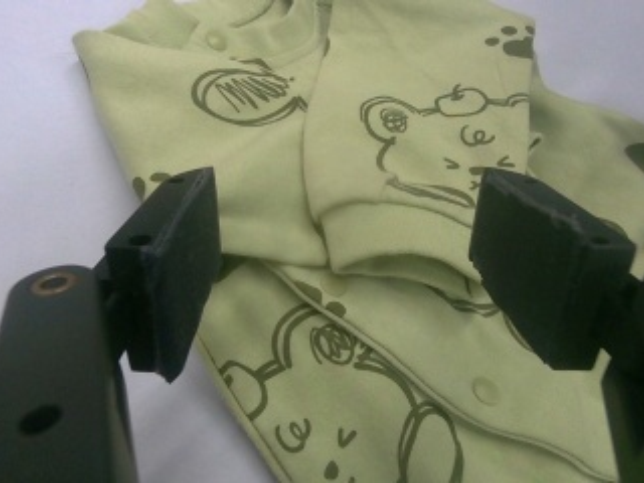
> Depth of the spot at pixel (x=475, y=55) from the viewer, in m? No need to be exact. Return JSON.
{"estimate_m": 0.20}
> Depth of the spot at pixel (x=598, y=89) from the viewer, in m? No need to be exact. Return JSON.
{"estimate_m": 0.27}
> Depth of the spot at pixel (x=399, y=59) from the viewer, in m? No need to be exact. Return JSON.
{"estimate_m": 0.21}
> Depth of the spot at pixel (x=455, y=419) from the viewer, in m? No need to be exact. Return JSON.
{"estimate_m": 0.14}
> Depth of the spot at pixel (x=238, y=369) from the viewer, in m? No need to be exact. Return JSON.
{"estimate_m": 0.14}
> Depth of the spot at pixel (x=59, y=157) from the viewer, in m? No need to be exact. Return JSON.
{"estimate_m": 0.16}
